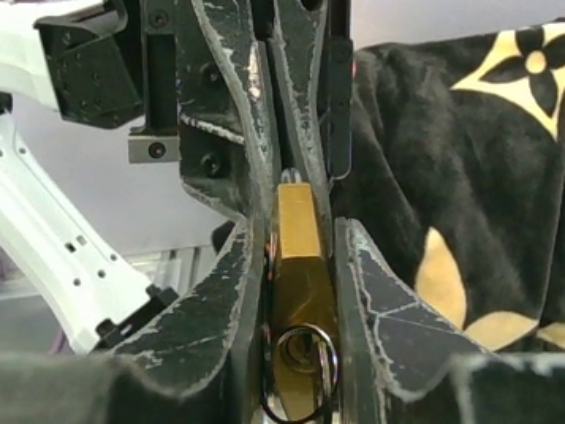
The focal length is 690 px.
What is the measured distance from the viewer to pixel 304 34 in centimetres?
19.4

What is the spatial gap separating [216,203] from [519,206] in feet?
1.296

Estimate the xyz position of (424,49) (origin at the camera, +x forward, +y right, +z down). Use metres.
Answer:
(0.631, 0.135, -0.153)

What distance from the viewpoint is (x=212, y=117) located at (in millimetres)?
220

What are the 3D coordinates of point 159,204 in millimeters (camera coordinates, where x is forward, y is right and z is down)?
(845, -150, -10)

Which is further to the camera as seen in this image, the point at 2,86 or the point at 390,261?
the point at 390,261

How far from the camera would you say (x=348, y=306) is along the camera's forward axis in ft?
0.317

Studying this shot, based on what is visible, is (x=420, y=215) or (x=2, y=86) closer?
(x=2, y=86)

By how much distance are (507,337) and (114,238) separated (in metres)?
0.505

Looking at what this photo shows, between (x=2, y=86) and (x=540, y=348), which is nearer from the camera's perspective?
(x=2, y=86)

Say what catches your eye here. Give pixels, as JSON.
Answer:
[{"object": "thin dark ring", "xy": [299, 369]}]

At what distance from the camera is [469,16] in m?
0.730

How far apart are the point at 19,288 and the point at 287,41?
28.34 inches

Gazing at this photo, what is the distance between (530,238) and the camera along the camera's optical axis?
547 mm

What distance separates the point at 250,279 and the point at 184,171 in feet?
0.411

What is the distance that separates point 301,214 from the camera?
130mm

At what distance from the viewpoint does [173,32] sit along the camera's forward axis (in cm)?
21.9

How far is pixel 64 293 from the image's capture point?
49.7 cm
